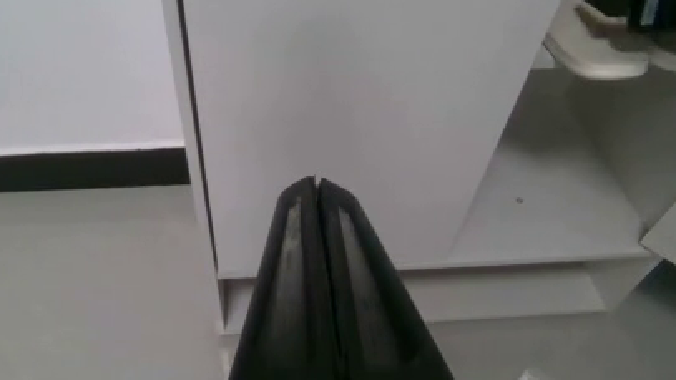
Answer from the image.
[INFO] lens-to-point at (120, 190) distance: 68.6 cm
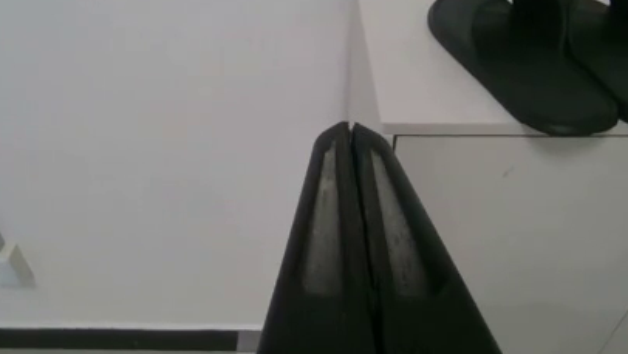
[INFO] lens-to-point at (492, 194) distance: 32.7 cm
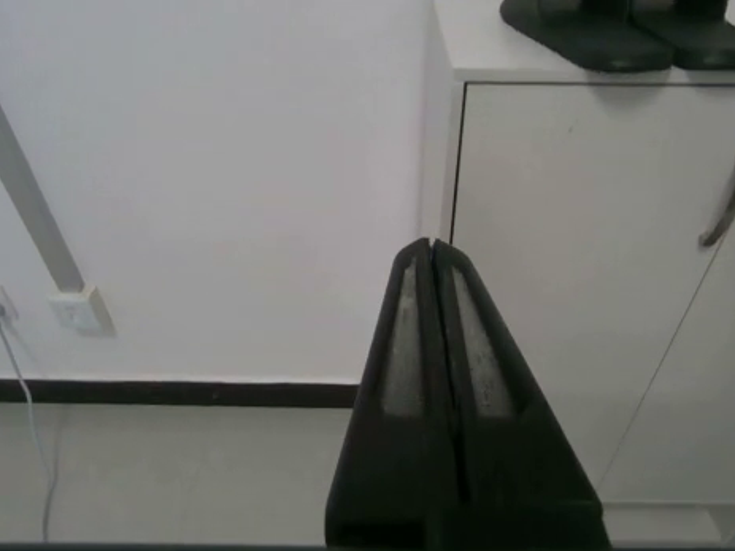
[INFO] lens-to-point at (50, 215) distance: 69.8 cm
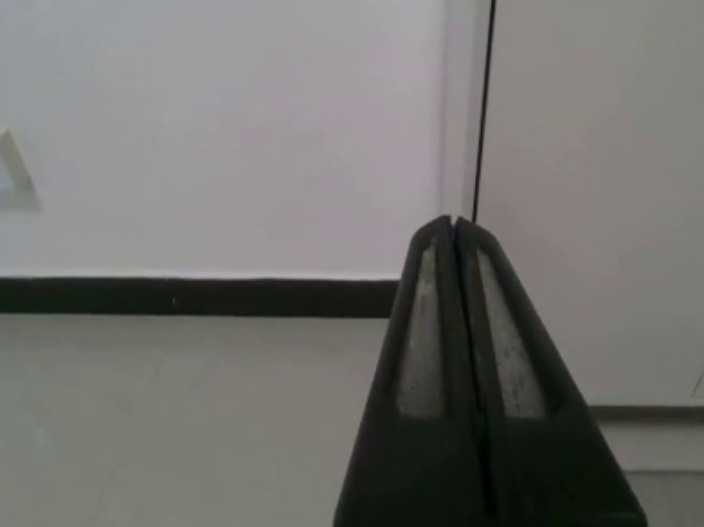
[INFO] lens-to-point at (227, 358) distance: 75.7 cm
